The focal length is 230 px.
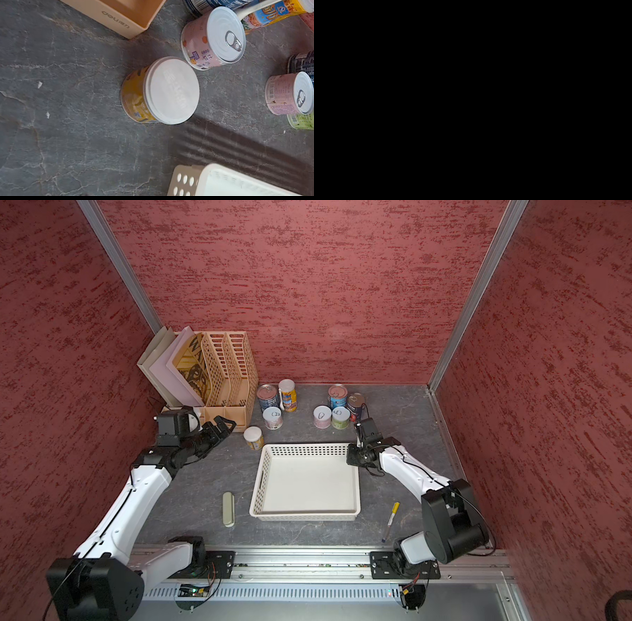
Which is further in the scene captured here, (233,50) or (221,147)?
(221,147)

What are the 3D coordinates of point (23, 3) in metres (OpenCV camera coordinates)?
(-0.129, -0.090, 0.258)

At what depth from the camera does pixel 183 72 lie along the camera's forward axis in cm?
25.1

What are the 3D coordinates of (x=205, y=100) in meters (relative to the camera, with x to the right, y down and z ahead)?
(0.077, 0.003, 0.358)

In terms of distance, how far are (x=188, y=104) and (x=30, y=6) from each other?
0.605 ft

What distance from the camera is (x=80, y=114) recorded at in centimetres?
27.7

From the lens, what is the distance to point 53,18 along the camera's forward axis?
0.270 meters

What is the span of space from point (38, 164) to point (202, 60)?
215 millimetres

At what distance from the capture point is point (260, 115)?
0.418 m

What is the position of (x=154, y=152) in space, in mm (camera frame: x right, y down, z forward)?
(1, 64, 314)

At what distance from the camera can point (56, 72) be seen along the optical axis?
10.56 inches

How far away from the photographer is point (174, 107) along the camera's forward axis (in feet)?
0.804

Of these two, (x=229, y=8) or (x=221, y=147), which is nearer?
(x=229, y=8)

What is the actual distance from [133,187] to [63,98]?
12.4 cm

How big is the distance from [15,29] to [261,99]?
379mm

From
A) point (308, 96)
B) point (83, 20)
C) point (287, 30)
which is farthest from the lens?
point (287, 30)

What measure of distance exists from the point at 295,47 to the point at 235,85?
0.768 ft

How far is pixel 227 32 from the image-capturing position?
30.9 centimetres

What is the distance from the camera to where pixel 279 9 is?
11.97 inches

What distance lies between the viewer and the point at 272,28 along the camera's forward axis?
0.459 m

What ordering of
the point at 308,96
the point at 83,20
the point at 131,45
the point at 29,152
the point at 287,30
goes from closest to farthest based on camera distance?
the point at 29,152
the point at 83,20
the point at 131,45
the point at 308,96
the point at 287,30

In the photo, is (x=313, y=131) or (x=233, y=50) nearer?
(x=233, y=50)

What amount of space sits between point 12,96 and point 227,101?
282 millimetres
